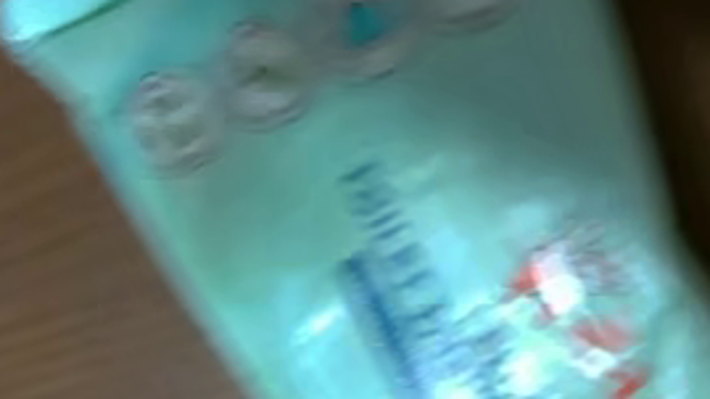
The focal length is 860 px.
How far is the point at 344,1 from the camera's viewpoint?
0.360ft

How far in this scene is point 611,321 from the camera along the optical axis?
0.350 ft

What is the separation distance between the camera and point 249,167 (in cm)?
11.9

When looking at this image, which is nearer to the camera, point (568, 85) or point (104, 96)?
point (568, 85)

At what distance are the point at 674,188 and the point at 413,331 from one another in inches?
1.87

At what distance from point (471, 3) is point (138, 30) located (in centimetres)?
4.7

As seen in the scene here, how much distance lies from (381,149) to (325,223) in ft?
0.04

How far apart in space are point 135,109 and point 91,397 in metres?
0.07

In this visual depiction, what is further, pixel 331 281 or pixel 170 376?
pixel 170 376

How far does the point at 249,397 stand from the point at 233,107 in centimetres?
6.4

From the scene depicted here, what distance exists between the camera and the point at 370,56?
0.360 feet

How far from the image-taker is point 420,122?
0.11 m

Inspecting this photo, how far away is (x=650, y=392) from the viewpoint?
4.23 inches

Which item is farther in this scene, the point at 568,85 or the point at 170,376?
the point at 170,376

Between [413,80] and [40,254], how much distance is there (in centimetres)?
8.8

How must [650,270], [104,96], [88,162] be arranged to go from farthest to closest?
[88,162] > [104,96] > [650,270]

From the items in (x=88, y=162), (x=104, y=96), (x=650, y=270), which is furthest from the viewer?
(x=88, y=162)

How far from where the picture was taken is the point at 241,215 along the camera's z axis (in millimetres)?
121

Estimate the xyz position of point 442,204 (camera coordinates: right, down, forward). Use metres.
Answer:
(0.011, 0.001, 0.110)

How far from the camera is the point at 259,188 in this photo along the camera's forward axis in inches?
4.68

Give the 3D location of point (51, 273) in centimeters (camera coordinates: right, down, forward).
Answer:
(-5.6, 1.4, 16.3)

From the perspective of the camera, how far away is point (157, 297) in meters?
0.16

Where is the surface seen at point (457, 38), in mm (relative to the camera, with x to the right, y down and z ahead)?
(13, -20, 106)
